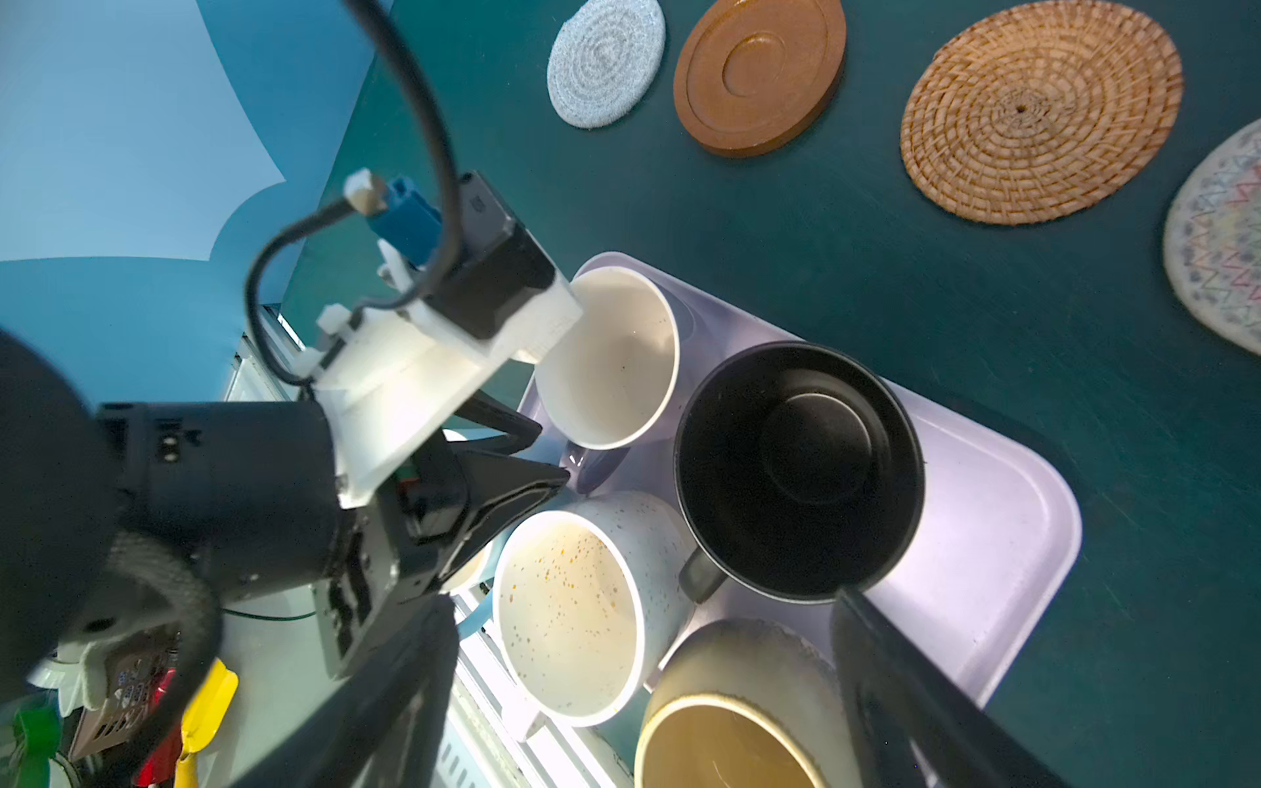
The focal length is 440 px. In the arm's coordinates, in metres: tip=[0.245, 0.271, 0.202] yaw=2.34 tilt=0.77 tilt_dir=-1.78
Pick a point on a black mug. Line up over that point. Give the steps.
Black mug: pixel (798, 470)
Going straight down, the gripper lands at: (774, 503)
Gap right in the picture ~ 0.012 m
Gap up in the picture ~ 0.016 m
Picture right, in the arm's axes = (cos(yaw), sin(yaw)) = (cos(2.34), sin(2.34)) = (-0.696, 0.718)
Picture up, in the arm's axes = (-sin(yaw), cos(yaw)) = (-0.718, -0.696)
Move = gap right * picture right + gap up * picture up = 0.012 * (-0.696, 0.718) + 0.016 * (-0.718, -0.696) = (-0.020, -0.003) m
Goal = tip + move = (0.245, 0.271) + (-0.020, -0.003) = (0.225, 0.268) m
Distance to move = sqrt((-0.020)**2 + (-0.003)**2) = 0.02022 m
Already lined up (within 0.02 m)? 0.02022 >= 0.02, so no
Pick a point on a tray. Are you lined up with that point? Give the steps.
Tray: pixel (989, 519)
Going straight down, the gripper lands at: (774, 503)
Gap right in the picture ~ 0.098 m
Gap up in the picture ~ -0.004 m
Picture right, in the arm's axes = (cos(yaw), sin(yaw)) = (cos(2.34), sin(2.34)) = (-0.696, 0.718)
Picture up, in the arm's axes = (-sin(yaw), cos(yaw)) = (-0.718, -0.696)
Move = gap right * picture right + gap up * picture up = 0.098 * (-0.696, 0.718) + (-0.004) * (-0.718, -0.696) = (-0.065, 0.073) m
Goal = tip + move = (0.245, 0.271) + (-0.065, 0.073) = (0.180, 0.344) m
Distance to move = sqrt((-0.065)**2 + 0.073**2) = 0.098 m
Lined up (within 0.02 m)? 0.098 >= 0.02, so no
